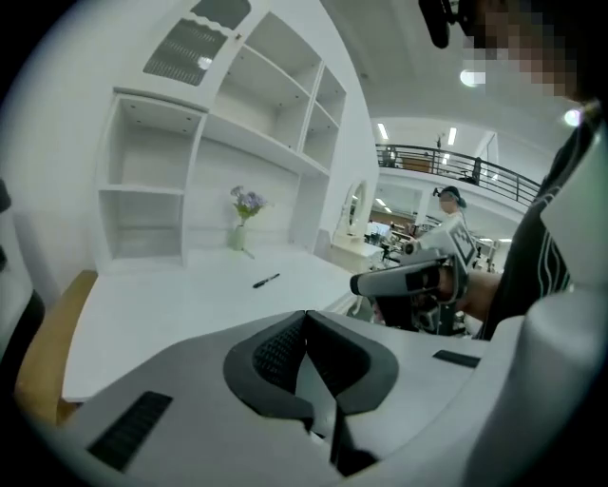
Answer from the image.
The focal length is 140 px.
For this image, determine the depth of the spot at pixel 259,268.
583 mm
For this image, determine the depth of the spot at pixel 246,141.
528 mm
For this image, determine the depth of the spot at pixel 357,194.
1921 mm
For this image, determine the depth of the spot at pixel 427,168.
3298 mm
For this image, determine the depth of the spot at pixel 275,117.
693 mm
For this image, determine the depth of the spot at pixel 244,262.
606 mm
